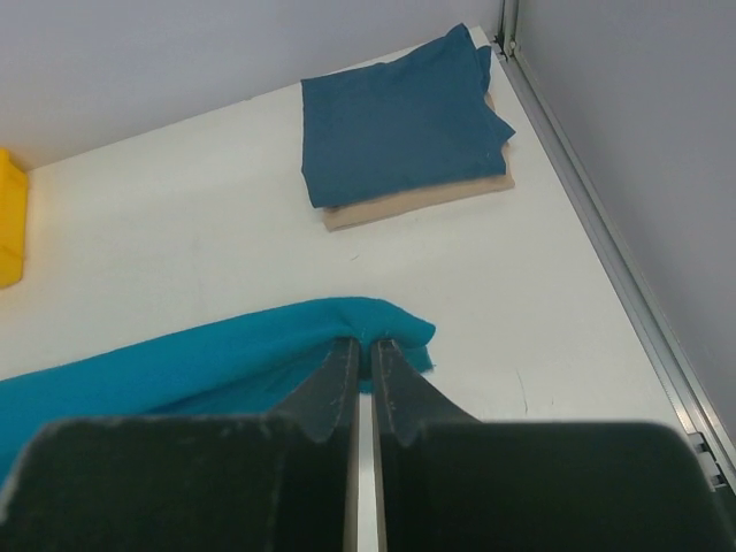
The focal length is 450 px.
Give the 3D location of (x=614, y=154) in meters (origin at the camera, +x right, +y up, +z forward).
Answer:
(0.294, 0.157, 0.544)

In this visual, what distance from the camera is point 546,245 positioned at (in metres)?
0.55

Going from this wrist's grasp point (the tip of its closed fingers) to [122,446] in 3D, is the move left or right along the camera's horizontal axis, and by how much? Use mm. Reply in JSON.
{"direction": "left", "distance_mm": 17}

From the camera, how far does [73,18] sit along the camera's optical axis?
1.914 feet

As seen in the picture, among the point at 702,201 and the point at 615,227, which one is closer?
the point at 702,201

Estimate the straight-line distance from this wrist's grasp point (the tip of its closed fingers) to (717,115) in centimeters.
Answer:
40.5

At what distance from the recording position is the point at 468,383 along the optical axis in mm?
497

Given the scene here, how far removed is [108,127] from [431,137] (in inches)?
21.62

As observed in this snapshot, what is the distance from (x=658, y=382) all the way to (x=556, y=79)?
43.7 centimetres

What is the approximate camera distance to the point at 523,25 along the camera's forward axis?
699mm

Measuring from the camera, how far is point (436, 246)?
1.878 feet

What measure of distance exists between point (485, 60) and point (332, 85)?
0.23 metres

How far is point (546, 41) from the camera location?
2.089 feet

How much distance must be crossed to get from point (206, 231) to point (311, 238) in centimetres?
16.5

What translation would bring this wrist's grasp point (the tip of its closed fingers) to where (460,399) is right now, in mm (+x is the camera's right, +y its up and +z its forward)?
(96, -110, 342)

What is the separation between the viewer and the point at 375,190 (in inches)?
22.15

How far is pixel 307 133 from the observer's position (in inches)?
24.71

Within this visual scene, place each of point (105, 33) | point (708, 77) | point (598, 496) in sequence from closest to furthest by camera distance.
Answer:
point (598, 496) < point (708, 77) < point (105, 33)

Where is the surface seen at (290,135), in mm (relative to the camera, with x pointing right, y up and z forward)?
(-133, 235, 706)

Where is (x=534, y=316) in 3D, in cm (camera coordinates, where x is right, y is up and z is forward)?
(18.4, -3.9, 51.5)

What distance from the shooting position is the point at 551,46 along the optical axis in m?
0.63

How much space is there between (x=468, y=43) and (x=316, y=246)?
0.36 metres

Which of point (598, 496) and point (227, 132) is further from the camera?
point (227, 132)

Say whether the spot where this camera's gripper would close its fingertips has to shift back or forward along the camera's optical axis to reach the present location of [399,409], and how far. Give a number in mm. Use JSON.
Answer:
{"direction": "back", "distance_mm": 71}

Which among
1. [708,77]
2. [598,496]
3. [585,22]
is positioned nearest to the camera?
[598,496]

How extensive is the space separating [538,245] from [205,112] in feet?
1.94
